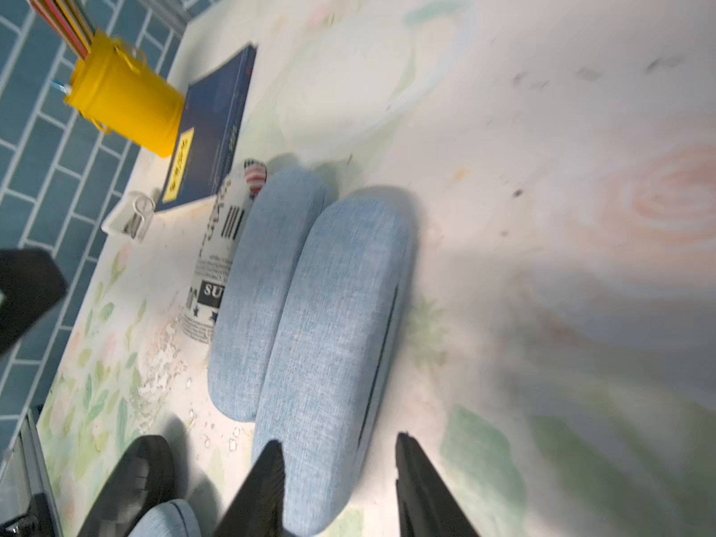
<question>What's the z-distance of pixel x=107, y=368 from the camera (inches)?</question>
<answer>Looks like 14.2 inches.</answer>
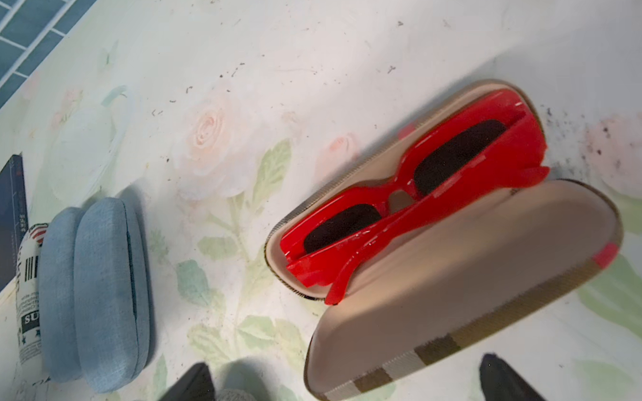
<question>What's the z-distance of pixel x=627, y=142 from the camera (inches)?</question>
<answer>Looks like 5.8 inches.</answer>
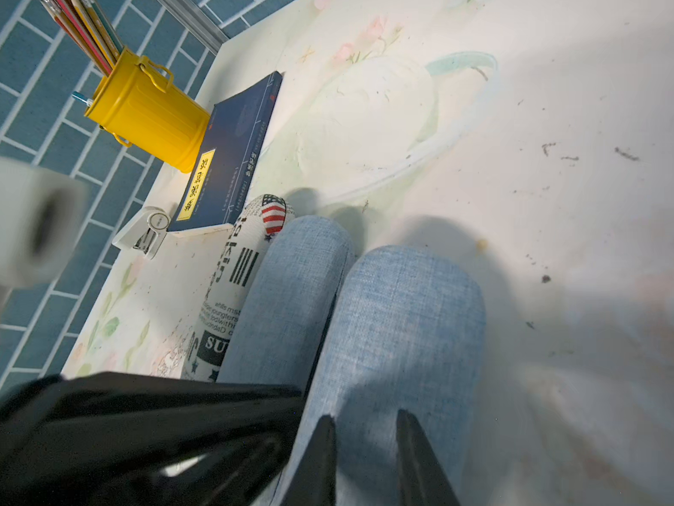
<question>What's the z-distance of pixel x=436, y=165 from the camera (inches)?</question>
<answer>Looks like 6.9 inches.</answer>
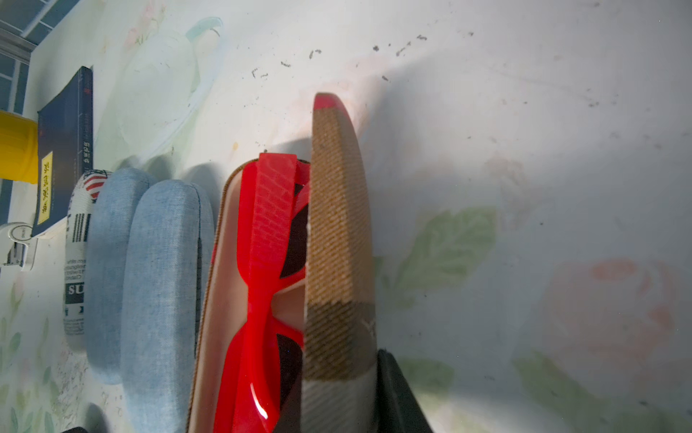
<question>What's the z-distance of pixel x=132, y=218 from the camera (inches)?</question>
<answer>Looks like 7.1 inches.</answer>
